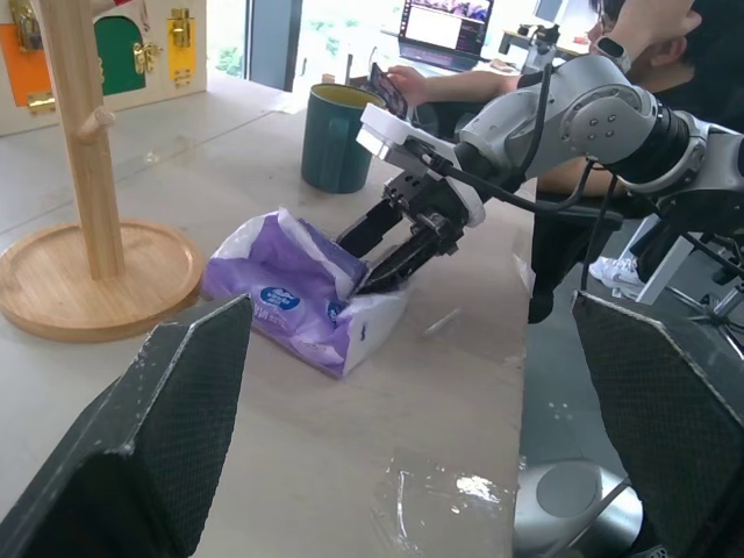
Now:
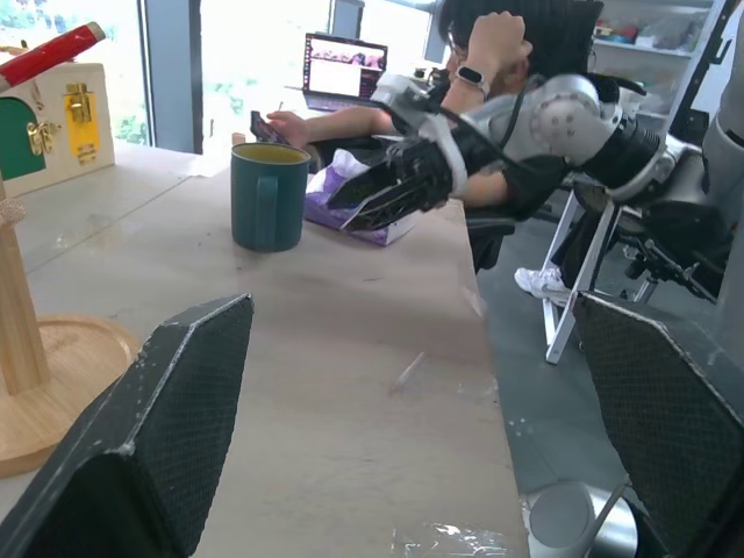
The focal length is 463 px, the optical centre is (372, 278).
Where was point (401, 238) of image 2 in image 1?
hidden
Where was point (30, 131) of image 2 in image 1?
[136, 51]
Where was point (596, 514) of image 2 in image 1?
[604, 495]
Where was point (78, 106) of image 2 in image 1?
[179, 31]
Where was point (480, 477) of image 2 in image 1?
[486, 430]
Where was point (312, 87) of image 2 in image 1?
[408, 35]
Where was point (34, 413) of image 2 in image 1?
[109, 297]
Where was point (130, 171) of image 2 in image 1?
[220, 99]
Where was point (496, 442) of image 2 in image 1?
[510, 403]
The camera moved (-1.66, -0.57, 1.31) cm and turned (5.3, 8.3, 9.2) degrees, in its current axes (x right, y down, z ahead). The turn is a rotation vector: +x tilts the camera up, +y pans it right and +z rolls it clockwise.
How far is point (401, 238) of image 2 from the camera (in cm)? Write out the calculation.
Match in image 1: hidden, so can't triangulate
Depth by eye ≈ 52.4 cm
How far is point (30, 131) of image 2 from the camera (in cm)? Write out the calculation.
Match in image 1: (136, 51)
Lens distortion: small
Corrected for the turn = (136, 51) rotated by (-5.3, -8.3, -9.2) degrees = (23, 131)
Shift in x = 23 - 30 = -7 px, too small to triangulate
Depth by eye ≈ 45.9 cm
